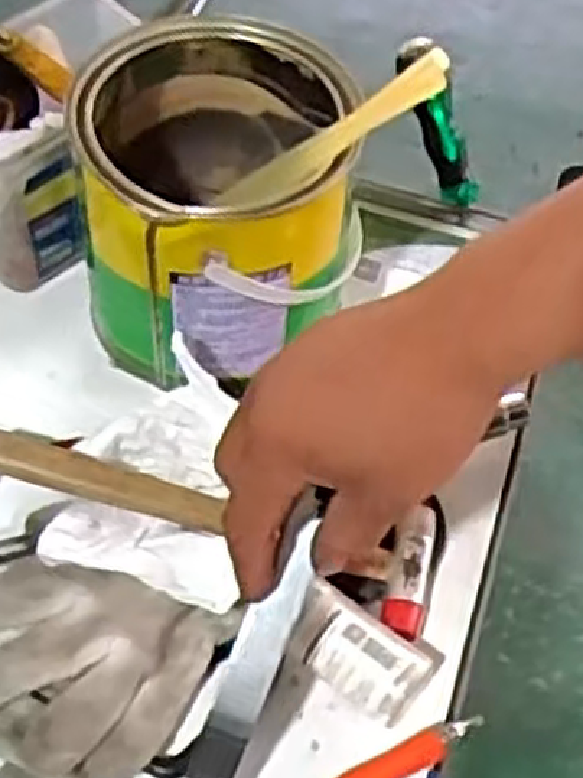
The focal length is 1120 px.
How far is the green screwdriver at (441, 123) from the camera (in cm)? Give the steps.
Edge pixels: (409, 40), (470, 206)
Actual size parallel to the image plane ≈ 12.2 cm
Apparent size = √((470 − 409)² + (206 − 40)²) = 177 px
Depth = focal length × actual size ÷ apparent size = 1120 × 12.2 ÷ 177 = 77.2 cm
